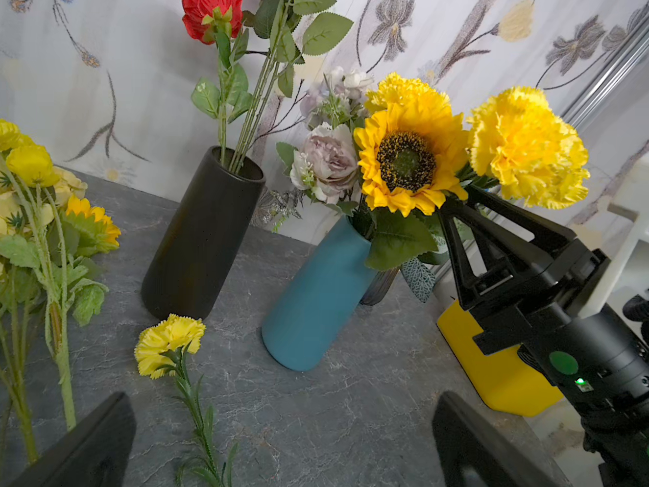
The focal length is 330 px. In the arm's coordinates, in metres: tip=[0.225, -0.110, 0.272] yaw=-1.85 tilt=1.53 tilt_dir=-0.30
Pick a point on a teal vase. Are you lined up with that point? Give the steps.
Teal vase: pixel (315, 299)
Where the gripper would land if it went straight down: below the image
Gap right in the image: about 0.126 m
Gap up in the image: about 0.255 m
Image right, in the arm's axes = (cos(yaw), sin(yaw)) = (cos(-1.85), sin(-1.85)) = (-0.276, -0.961)
Image up, in the arm's axes = (-sin(yaw), cos(yaw)) = (0.961, -0.276)
Move = gap right * image right + gap up * image up = 0.126 * (-0.276, -0.961) + 0.255 * (0.961, -0.276) = (0.210, -0.191) m
Goal = tip + move = (0.225, -0.110) + (0.210, -0.191) = (0.435, -0.301) m
Length of the move = sqrt(0.210^2 + (-0.191)^2) = 0.284 m
Lined up (within 0.02 m)? 0.284 >= 0.02, so no
